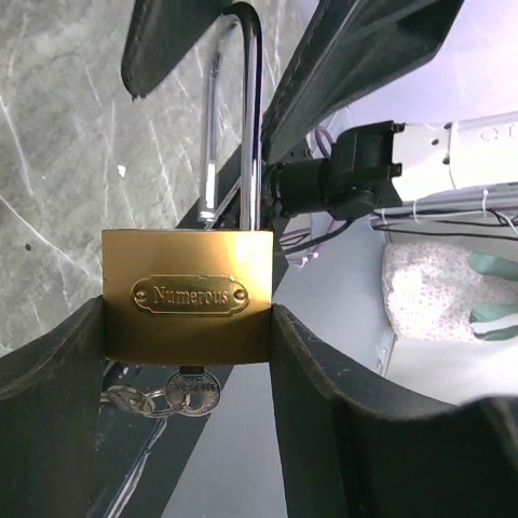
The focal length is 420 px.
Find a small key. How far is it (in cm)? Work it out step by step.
Pixel: (193, 383)
Edges: (165, 391), (220, 391)
Size in the image = 220 - 165 = 55 px
Actual size ≈ 2.1 cm
Distance = focal length · actual size / size in the image = 420 · 2.1 / 55 = 16.0 cm
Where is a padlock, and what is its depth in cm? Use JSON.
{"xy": [188, 291], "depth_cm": 13.3}
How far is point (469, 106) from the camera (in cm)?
62.9
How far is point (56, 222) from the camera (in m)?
0.293
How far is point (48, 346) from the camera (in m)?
0.099
